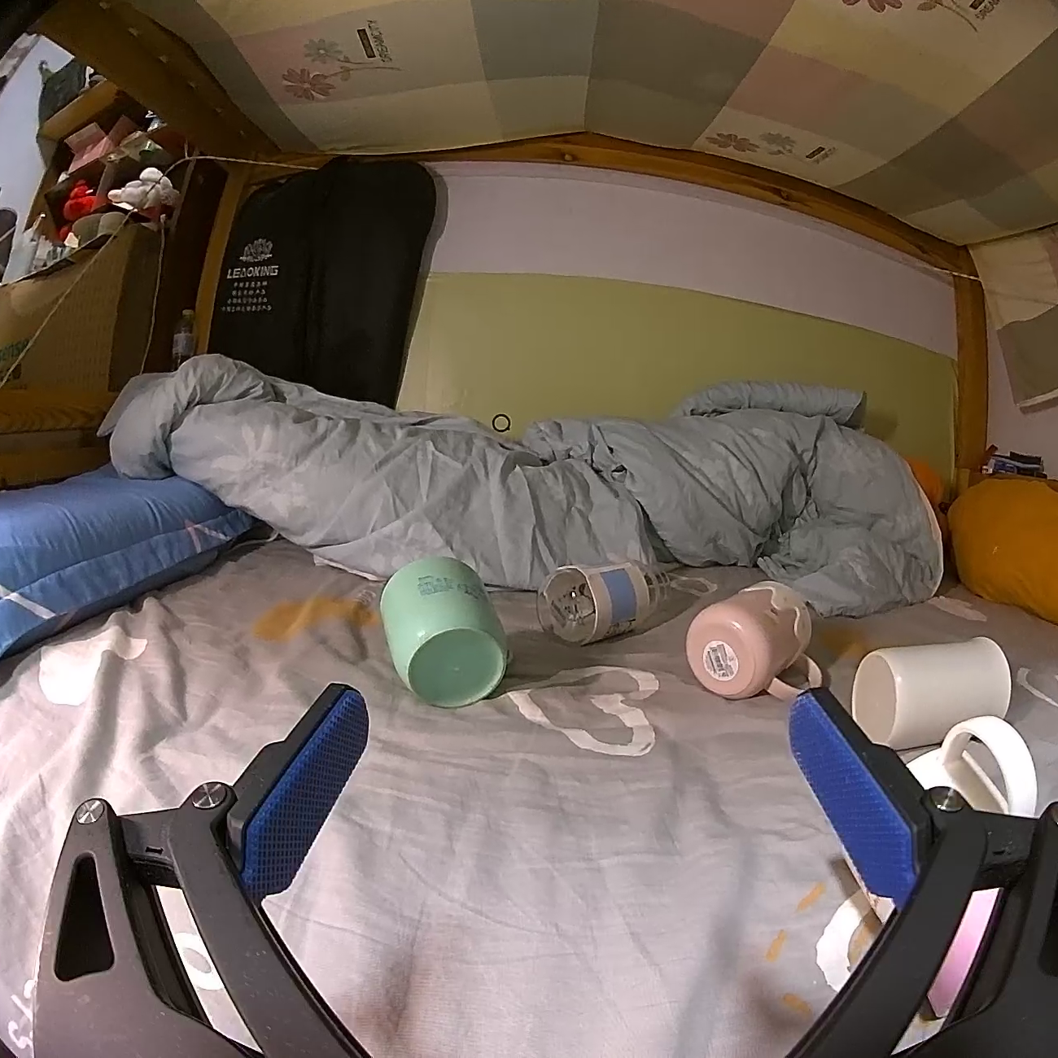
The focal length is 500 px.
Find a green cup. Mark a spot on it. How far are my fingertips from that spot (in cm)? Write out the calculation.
Where the fingertips would meet: at (573, 673), depth ≈ 13.1 cm
Green cup: at (443, 626), depth ≈ 31.9 cm
Ahead = object depth − fingertip depth = 31.9 − 13.1 = 18.8 cm
Right of the fingertips ≈ -8.5 cm
Down from the fingertips ≈ 2.0 cm
Distance = √(ahead² + right² + down²) = √(18.8² + (-8.5)² + 2.0²) = 20.7 cm
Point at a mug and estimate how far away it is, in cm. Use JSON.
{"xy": [741, 640], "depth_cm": 36.2}
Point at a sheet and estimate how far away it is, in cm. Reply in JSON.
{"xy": [529, 872], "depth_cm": 18.5}
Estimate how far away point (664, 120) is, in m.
0.711
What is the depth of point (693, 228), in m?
0.962
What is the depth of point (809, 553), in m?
0.754
